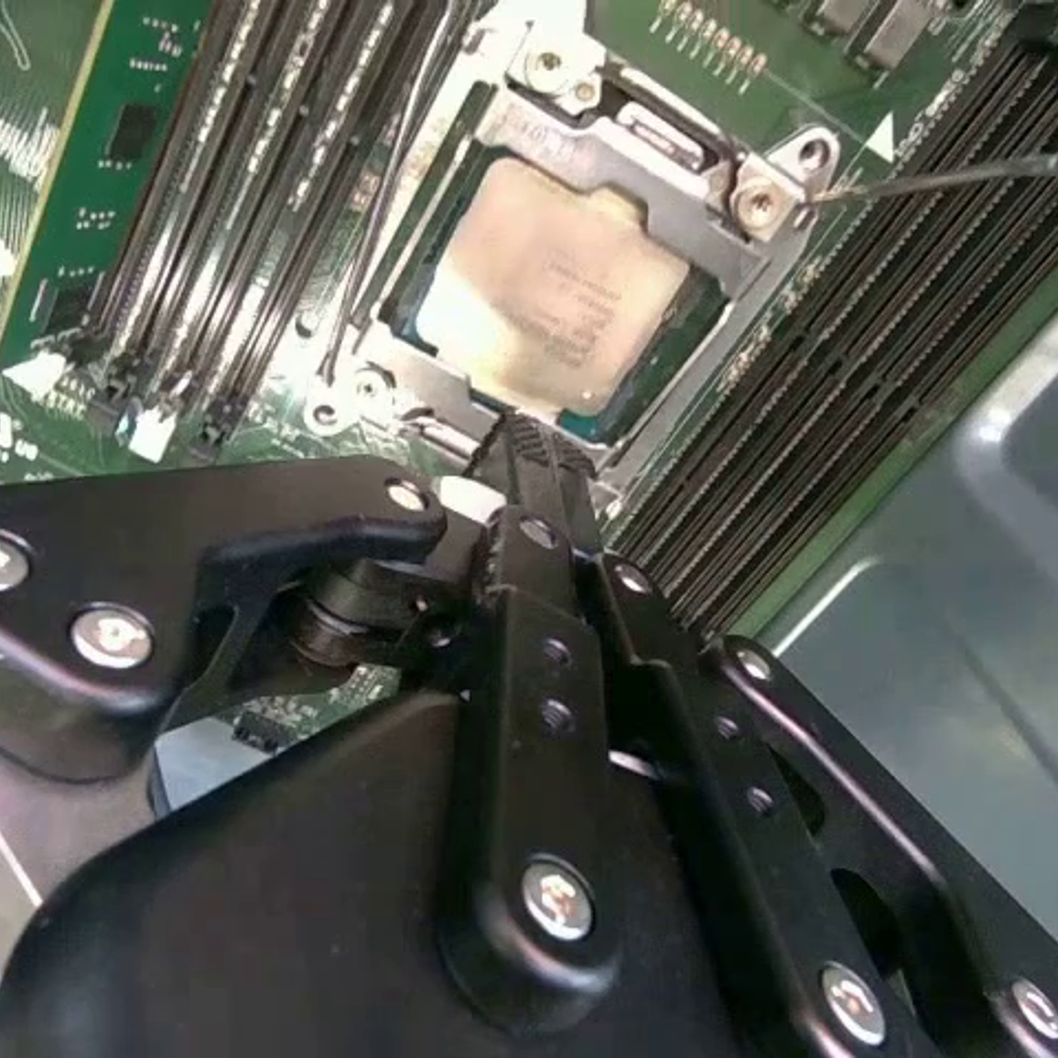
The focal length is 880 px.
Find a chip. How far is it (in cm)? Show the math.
Location: (552, 292)
Edge pixels: (495, 397), (602, 192)
Size in pixels = √((602 − 495)² + (397 − 192)²) = 231 px
Actual size ≈ 4.4 cm
Depth = focal length × actual size / size in pixels = 880 × 4.4 / 231 = 16.8 cm
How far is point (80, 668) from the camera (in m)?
0.07
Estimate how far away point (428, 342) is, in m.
0.17
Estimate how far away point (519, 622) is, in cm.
9.4
